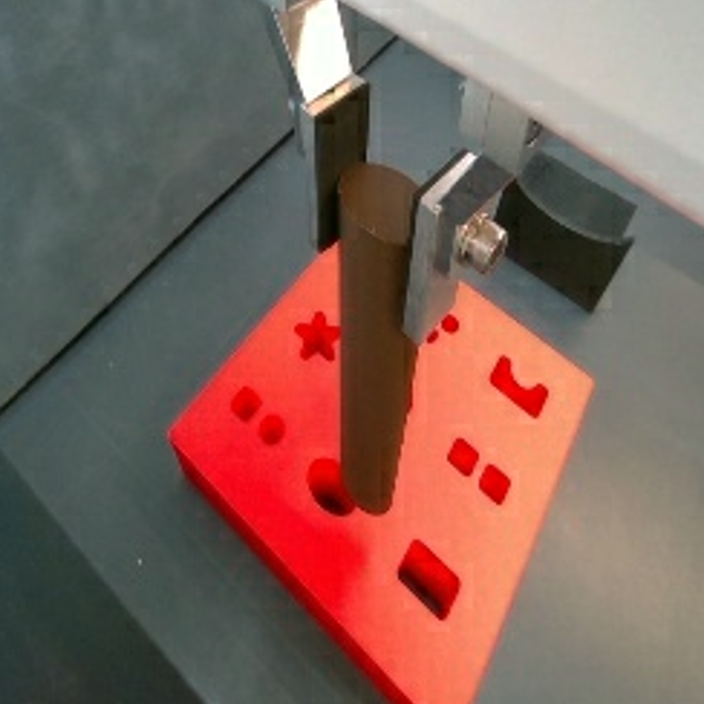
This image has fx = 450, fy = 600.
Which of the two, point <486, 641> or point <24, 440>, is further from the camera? point <24, 440>
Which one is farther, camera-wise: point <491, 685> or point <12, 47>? point <12, 47>
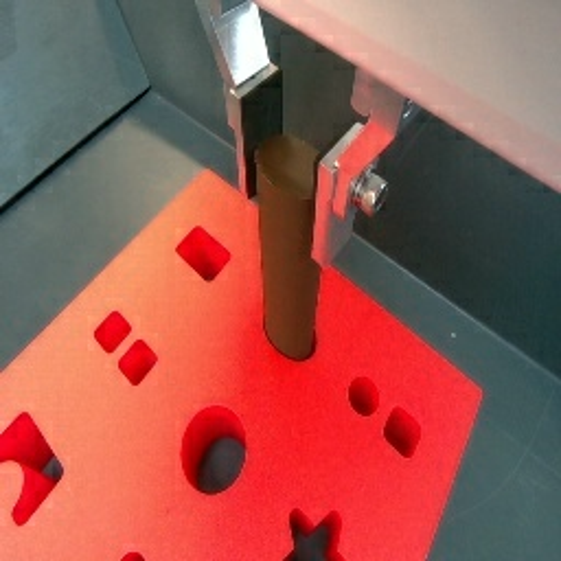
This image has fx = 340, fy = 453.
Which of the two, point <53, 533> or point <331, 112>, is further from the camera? point <331, 112>
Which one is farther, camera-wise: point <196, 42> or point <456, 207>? point <196, 42>
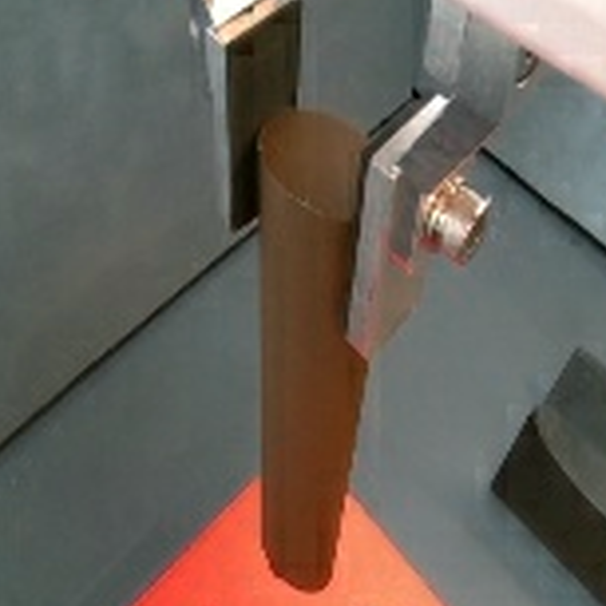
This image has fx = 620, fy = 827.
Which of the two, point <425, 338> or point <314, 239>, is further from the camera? point <425, 338>
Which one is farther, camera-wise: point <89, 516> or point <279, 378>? point <89, 516>
